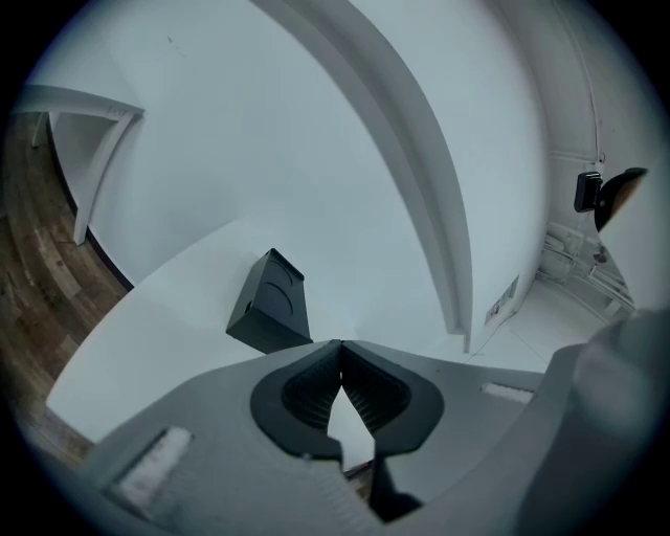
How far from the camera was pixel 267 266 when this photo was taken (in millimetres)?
320

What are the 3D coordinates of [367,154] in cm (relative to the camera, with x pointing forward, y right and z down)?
(46.2, 10.8, -37.3)

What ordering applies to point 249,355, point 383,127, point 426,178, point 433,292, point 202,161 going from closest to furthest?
1. point 249,355
2. point 202,161
3. point 383,127
4. point 426,178
5. point 433,292

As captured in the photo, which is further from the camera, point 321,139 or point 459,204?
point 459,204

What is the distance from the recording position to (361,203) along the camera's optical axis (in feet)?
1.750

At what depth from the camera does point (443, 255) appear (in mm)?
726

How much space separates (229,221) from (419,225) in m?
0.730

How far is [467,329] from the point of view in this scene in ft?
3.315

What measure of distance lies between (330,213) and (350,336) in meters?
0.552

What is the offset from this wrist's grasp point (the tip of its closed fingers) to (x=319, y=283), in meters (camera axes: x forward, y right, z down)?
(0.533, -0.074, 0.020)

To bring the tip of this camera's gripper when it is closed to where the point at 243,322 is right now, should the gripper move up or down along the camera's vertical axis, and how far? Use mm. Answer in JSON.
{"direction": "down", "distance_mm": 31}

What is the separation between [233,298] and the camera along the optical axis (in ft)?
0.875

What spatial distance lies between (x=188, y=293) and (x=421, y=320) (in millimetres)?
1134

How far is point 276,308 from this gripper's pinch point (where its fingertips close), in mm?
180

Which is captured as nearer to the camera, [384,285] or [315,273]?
[315,273]

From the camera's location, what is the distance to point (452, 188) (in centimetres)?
45.3

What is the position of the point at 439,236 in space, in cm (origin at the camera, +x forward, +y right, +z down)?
(66.5, 48.8, -13.8)

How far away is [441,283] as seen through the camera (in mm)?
815

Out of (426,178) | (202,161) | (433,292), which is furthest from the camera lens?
(433,292)

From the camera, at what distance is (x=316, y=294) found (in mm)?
666

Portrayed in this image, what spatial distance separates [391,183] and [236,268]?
0.559 metres

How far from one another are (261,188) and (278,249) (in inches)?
8.48

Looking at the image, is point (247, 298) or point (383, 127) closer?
point (247, 298)

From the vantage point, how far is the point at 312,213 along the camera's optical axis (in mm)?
517

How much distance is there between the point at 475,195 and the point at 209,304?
0.835 metres

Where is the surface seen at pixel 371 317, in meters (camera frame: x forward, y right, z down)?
(0.804, 0.187, 0.279)

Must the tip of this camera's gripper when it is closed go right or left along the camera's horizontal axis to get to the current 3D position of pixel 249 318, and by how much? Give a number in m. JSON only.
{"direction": "left", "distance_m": 0.131}
